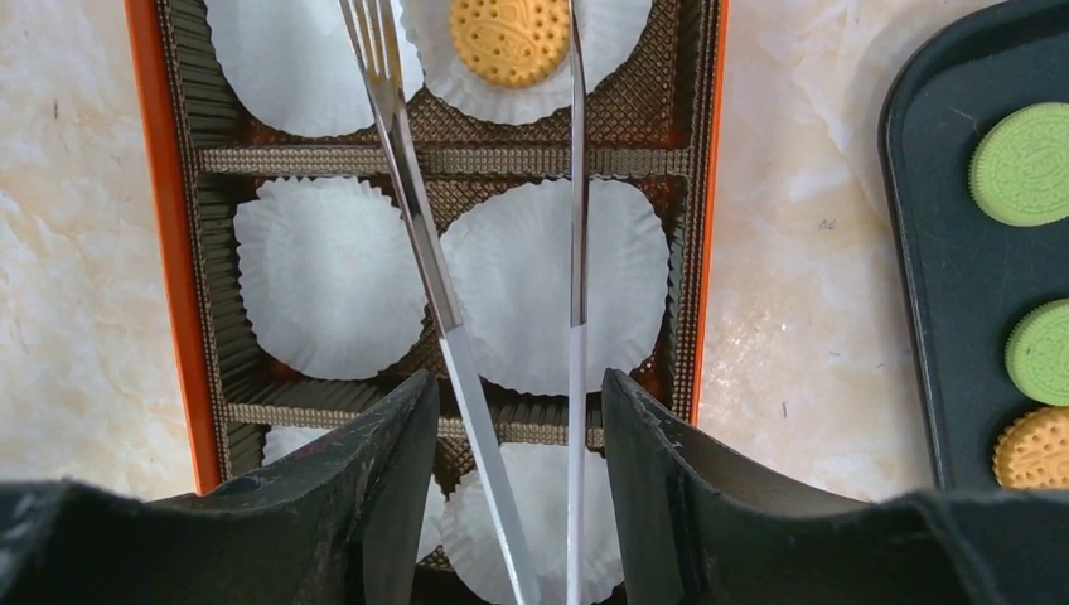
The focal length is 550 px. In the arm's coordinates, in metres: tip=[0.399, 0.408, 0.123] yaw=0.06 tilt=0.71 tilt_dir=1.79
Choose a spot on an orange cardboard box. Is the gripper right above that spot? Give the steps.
Orange cardboard box: pixel (174, 252)
Where the gripper would land: (552, 316)
Gap right in the image ≈ -0.138 m
Gap up in the image ≈ 0.029 m
Image right, in the arm's axes = (cos(yaw), sin(yaw)) = (cos(0.06), sin(0.06)) = (0.998, 0.060)
Image up, in the arm's axes = (-sin(yaw), cos(yaw)) = (-0.060, 0.998)
Move = gap right × image right + gap up × image up = -0.138 × (0.998, 0.060) + 0.029 × (-0.060, 0.998) = (-0.139, 0.021) m
Target = tip + move = (0.399, 0.408) + (-0.139, 0.021) = (0.260, 0.429) m
Distance to move = √((-0.139)² + 0.021²) = 0.141 m
Lined up (within 0.02 m)? 0.141 ≥ 0.02, so no
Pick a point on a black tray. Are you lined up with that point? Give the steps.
Black tray: pixel (927, 290)
Where the gripper would land: (552, 316)
Gap right in the image ≈ 0.155 m
Gap up in the image ≈ 0.015 m
Image right, in the arm's axes = (cos(yaw), sin(yaw)) = (cos(0.06), sin(0.06)) = (0.998, 0.060)
Image up, in the arm's axes = (-sin(yaw), cos(yaw)) = (-0.060, 0.998)
Move = gap right × image right + gap up × image up = 0.155 × (0.998, 0.060) + 0.015 × (-0.060, 0.998) = (0.154, 0.024) m
Target = tip + move = (0.399, 0.408) + (0.154, 0.024) = (0.553, 0.432) m
Distance to move = √(0.154² + 0.024²) = 0.156 m
Lined up (within 0.02 m)? 0.156 ≥ 0.02, so no
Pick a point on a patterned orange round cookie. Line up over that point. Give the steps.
Patterned orange round cookie: pixel (511, 35)
Where the gripper would land: (552, 316)
Gap right in the image ≈ -0.015 m
Gap up in the image ≈ 0.112 m
Image right, in the arm's axes = (cos(yaw), sin(yaw)) = (cos(0.06), sin(0.06)) = (0.998, 0.060)
Image up, in the arm's axes = (-sin(yaw), cos(yaw)) = (-0.060, 0.998)
Move = gap right × image right + gap up × image up = -0.015 × (0.998, 0.060) + 0.112 × (-0.060, 0.998) = (-0.022, 0.111) m
Target = tip + move = (0.399, 0.408) + (-0.022, 0.111) = (0.377, 0.519) m
Distance to move = √((-0.022)² + 0.111²) = 0.113 m
Lined up already (within 0.02 m)? 0.113 ≥ 0.02, so no
